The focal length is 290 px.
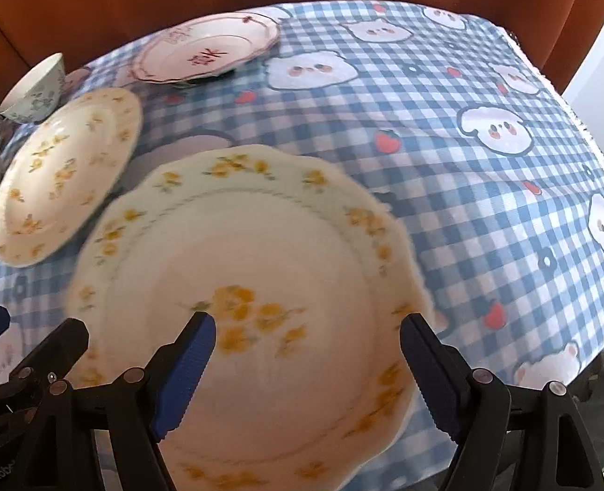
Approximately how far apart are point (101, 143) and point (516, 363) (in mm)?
403

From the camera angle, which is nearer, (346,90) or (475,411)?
(475,411)

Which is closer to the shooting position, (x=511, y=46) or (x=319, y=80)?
(x=319, y=80)

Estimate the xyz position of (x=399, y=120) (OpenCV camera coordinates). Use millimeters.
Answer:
(90, -115, 238)

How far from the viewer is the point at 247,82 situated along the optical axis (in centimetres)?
26.1

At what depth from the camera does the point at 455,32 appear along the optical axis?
0.344m

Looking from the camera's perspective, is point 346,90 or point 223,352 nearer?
point 223,352

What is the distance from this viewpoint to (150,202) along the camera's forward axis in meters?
0.170

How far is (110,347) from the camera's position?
0.142m

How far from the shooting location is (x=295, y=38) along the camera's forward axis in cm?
30.3

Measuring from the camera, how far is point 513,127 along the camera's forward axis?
24.7 cm

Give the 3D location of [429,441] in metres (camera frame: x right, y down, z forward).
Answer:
(0.079, 0.123, 0.137)

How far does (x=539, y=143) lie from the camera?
241 millimetres

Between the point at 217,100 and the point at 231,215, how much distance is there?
5.76 inches

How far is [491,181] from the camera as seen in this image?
0.209 metres

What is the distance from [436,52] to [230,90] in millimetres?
286

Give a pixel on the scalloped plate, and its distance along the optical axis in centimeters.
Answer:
[248,309], 16.5 centimeters

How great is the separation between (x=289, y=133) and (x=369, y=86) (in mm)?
112
